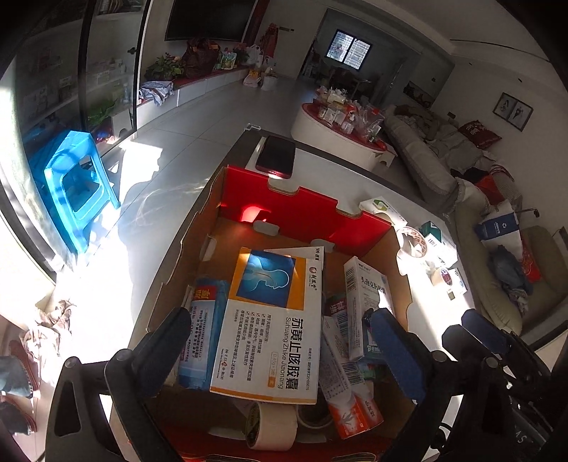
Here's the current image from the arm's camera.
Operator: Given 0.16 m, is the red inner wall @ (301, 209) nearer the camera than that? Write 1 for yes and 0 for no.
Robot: 0
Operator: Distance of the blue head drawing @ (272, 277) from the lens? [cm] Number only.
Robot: 18.3
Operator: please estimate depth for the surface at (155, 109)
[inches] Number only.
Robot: 45.4
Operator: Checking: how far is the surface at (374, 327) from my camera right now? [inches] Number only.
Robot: 3.8
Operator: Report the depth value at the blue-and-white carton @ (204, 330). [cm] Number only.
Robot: 16.0
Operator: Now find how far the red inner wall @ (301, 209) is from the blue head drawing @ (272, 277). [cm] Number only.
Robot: 11.1
